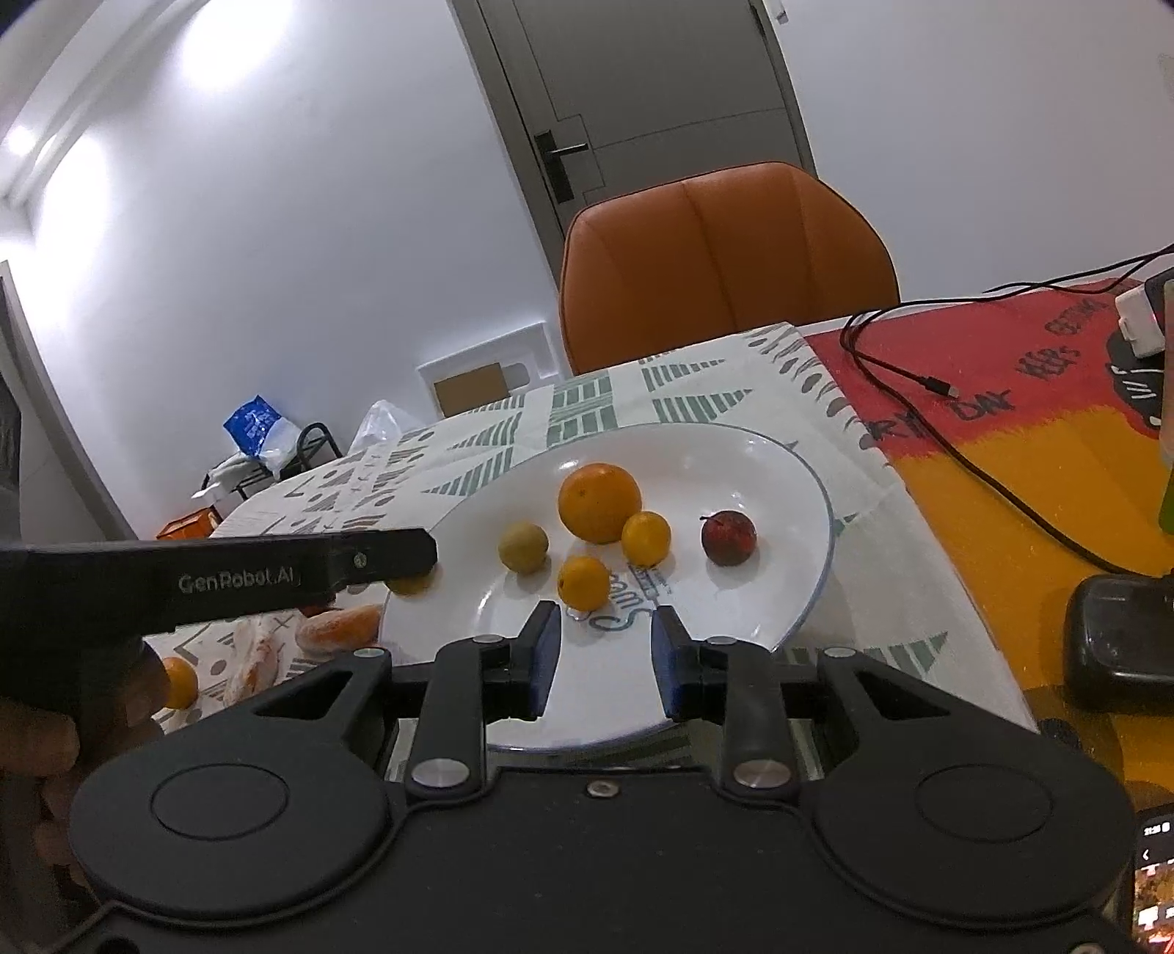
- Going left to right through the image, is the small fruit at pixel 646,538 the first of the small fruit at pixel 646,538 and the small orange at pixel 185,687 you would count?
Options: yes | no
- no
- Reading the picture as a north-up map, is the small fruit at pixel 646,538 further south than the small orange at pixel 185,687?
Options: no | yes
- no
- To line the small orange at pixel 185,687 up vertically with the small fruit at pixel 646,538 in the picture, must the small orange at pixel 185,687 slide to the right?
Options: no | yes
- yes
